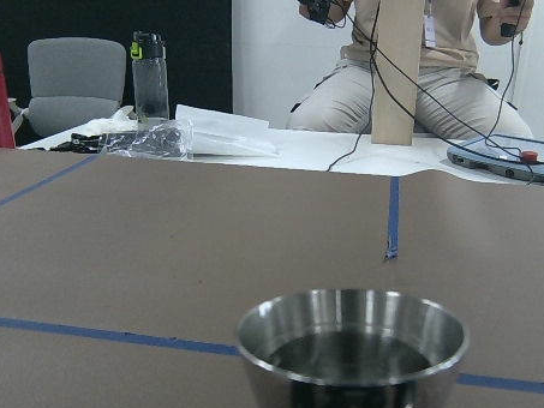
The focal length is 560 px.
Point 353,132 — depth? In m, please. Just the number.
1.49
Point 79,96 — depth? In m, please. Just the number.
2.48
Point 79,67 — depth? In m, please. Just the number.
2.45
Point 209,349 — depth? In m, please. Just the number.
0.35
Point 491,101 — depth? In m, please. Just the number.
1.47
